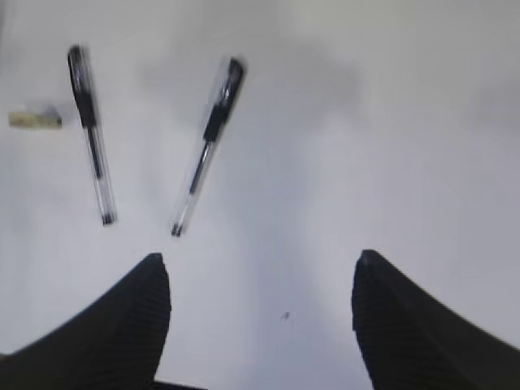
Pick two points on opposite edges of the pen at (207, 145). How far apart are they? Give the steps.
True size ≈ 14.4 cm
Endpoints: (175, 236), (239, 61)
Size in pixels = √((239 − 175)² + (236 − 61)²) = 186 px
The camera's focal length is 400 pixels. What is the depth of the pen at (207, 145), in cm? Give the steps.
Depth = focal length × true size ÷ size in pixels = 400 × 14.4 ÷ 186 = 31.0 cm
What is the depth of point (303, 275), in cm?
30.9
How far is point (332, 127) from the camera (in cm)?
30.0
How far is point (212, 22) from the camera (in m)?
0.310
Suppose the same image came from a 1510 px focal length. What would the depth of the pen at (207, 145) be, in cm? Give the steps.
Depth = focal length × true size ÷ size in pixels = 1510 × 14.4 ÷ 186 = 116.9 cm
